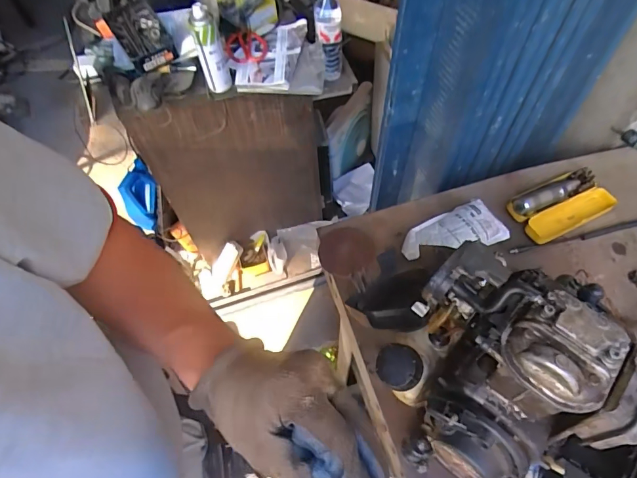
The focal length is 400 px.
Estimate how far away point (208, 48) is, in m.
0.812
